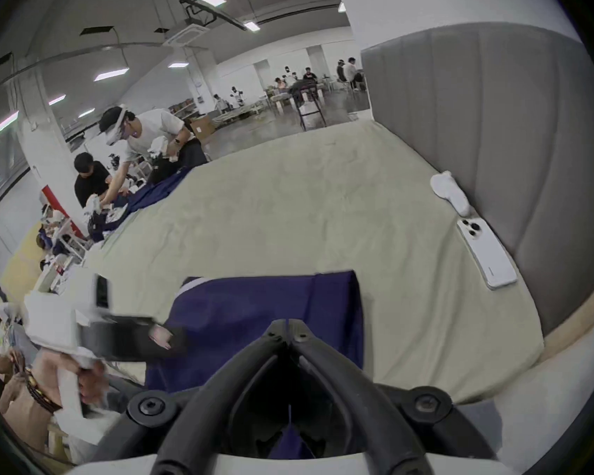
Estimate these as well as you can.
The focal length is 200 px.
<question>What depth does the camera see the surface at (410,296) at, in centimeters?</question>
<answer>26.0</answer>
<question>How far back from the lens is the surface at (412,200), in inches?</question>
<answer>15.6</answer>
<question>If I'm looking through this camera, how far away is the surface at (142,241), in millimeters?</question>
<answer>624</answer>
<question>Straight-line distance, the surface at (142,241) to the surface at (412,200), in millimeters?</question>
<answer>896</answer>
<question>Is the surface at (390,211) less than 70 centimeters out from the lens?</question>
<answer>yes</answer>
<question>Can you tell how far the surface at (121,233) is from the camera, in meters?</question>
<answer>0.788</answer>
